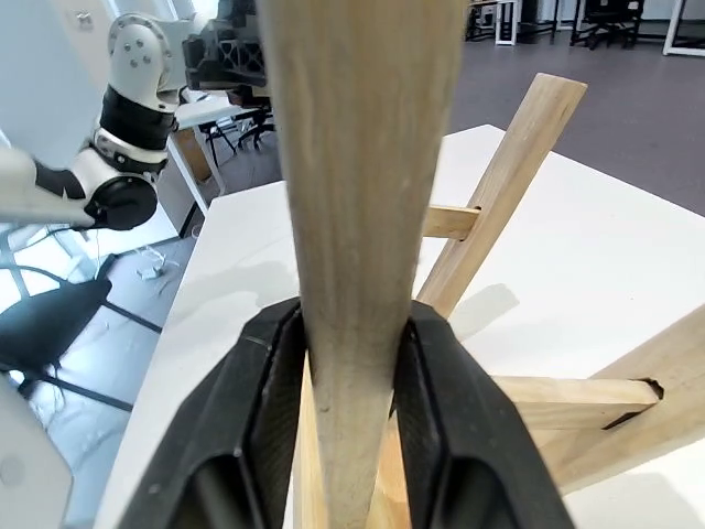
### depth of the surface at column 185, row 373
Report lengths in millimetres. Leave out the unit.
366

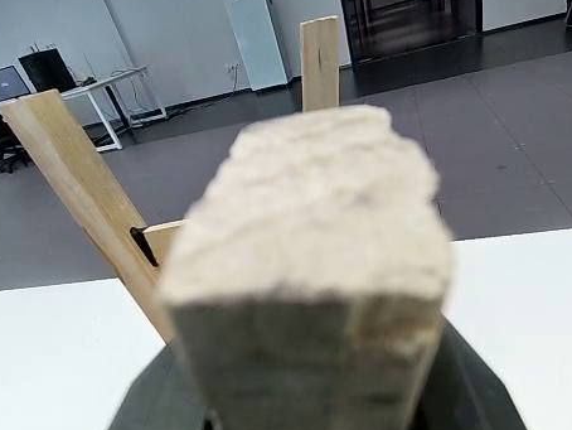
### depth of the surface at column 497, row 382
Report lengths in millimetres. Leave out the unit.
63

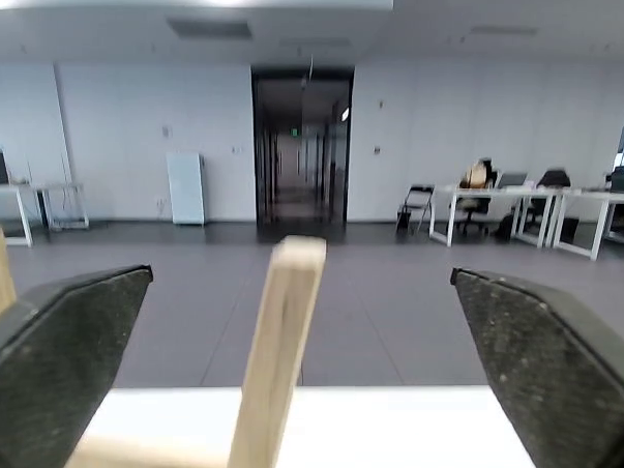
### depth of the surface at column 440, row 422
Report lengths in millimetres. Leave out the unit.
327

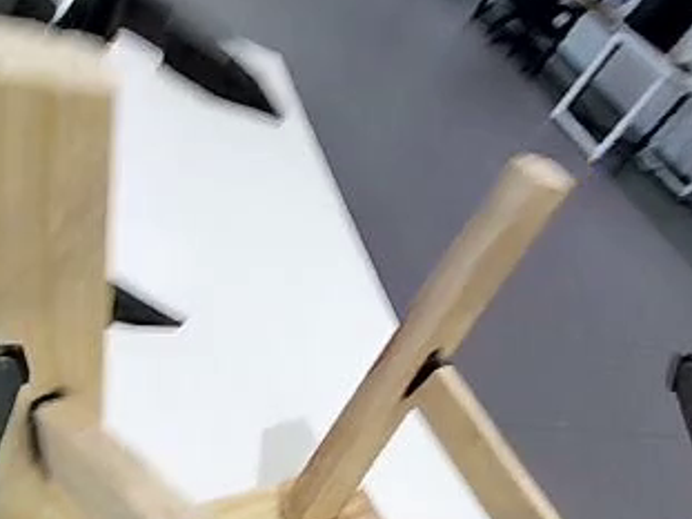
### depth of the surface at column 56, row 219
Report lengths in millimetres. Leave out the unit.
168

